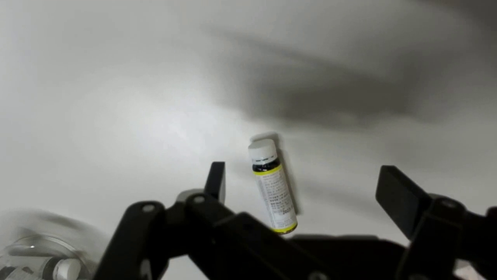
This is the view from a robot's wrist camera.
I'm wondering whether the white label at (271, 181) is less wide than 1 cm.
no
